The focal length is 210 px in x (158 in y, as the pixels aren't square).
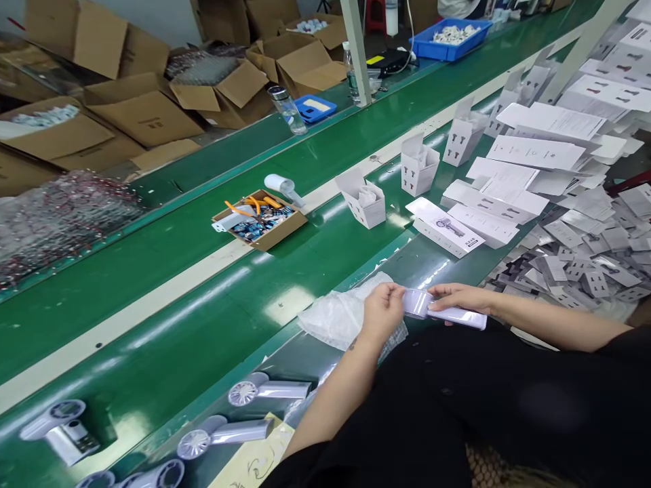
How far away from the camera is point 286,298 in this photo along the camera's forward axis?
66.5 cm

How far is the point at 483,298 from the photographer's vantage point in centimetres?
29.5

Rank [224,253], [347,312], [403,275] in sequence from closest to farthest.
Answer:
[347,312]
[403,275]
[224,253]

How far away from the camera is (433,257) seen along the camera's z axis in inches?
22.24

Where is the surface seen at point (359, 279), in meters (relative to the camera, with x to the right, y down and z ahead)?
(0.098, 0.133, 0.604)

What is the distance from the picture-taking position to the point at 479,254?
1.798ft

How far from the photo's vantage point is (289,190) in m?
0.700

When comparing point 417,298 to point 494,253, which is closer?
point 417,298

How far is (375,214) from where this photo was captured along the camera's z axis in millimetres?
597

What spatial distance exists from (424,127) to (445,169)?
0.832 ft

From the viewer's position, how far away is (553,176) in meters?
0.411

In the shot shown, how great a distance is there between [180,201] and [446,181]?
39.67 inches

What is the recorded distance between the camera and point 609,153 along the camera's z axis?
33.5 centimetres

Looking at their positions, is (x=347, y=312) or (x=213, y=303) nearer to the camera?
(x=347, y=312)

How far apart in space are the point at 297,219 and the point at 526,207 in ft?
2.100

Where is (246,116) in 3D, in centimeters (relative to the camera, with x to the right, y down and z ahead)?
(-65.6, -149.8, 217.5)

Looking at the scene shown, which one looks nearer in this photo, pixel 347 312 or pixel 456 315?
pixel 456 315

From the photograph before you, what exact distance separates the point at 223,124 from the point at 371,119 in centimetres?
196.2

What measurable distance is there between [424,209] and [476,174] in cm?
18.9

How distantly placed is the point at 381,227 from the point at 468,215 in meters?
0.286

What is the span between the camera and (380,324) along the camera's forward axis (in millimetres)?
317

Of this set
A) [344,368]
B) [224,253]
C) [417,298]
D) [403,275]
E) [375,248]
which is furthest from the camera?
[224,253]

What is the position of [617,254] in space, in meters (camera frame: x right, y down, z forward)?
(1.811, 0.088, 0.873)
